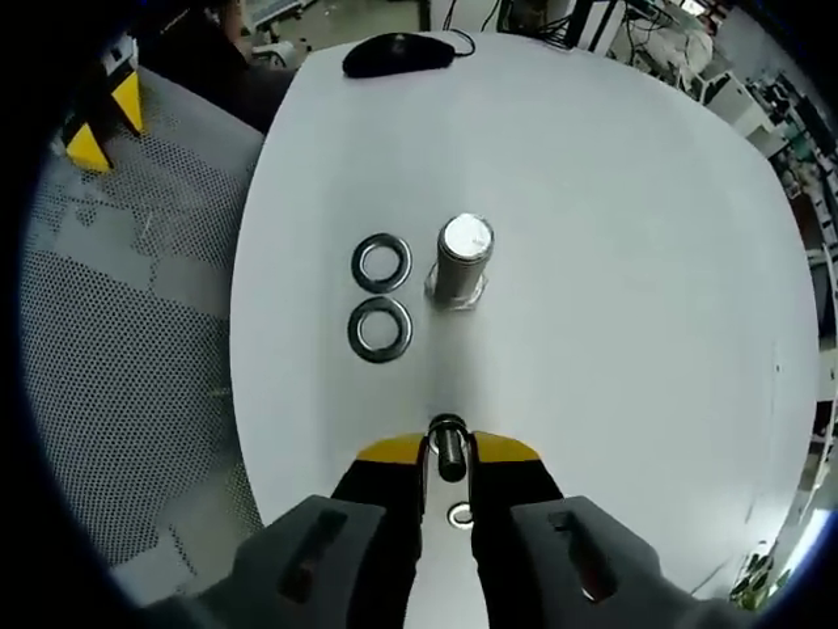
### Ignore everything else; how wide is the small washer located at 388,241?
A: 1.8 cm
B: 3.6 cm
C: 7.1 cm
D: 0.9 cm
B: 3.6 cm

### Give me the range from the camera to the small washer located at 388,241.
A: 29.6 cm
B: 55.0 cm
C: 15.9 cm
C: 15.9 cm

